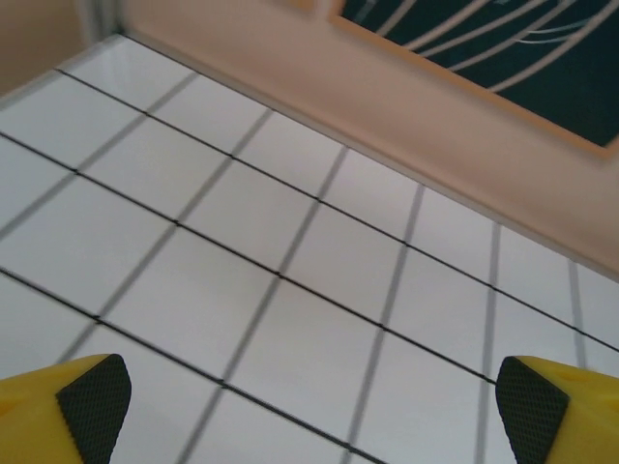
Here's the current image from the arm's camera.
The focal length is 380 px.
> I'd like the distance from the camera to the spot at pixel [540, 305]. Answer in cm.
approx. 39.5 centimetres
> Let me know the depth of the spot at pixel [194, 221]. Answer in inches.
approx. 13.4 inches
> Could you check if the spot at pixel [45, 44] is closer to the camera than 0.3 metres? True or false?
false
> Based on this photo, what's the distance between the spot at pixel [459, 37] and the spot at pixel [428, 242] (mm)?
approx. 204 millimetres
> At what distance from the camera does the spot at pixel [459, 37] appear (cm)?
approx. 36.9 centimetres
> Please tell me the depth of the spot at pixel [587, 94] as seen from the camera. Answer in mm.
approx. 362 millimetres
